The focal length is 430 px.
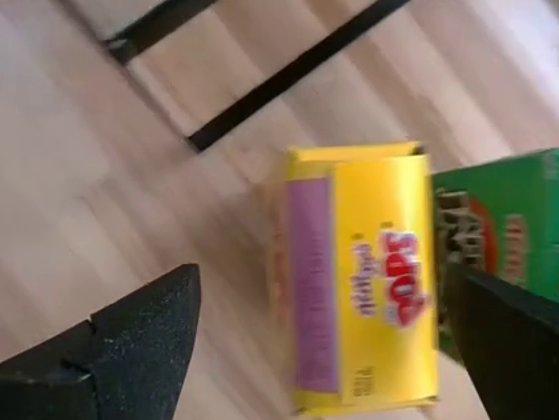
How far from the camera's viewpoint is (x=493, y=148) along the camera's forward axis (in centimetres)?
24.1

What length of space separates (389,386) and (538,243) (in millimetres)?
59

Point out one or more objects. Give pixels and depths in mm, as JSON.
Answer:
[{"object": "yellow cereal box", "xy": [364, 279], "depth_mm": 122}]

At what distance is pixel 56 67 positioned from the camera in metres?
0.228

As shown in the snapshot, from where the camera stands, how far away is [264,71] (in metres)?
0.234

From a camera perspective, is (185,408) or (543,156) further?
(185,408)

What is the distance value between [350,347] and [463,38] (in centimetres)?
20.2

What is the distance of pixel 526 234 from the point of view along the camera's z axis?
12.6cm

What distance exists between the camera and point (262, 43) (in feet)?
0.771

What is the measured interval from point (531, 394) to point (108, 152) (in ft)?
0.701

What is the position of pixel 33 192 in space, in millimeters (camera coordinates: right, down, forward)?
(-128, -9, 225)

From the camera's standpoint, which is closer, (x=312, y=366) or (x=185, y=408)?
(x=312, y=366)

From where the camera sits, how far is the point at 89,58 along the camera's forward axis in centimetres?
22.9

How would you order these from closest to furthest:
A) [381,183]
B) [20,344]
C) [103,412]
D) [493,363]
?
[103,412]
[493,363]
[381,183]
[20,344]

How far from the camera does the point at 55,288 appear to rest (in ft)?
0.734

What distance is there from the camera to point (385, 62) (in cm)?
23.9

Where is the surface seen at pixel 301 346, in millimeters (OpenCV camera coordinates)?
(6, 39, 123)
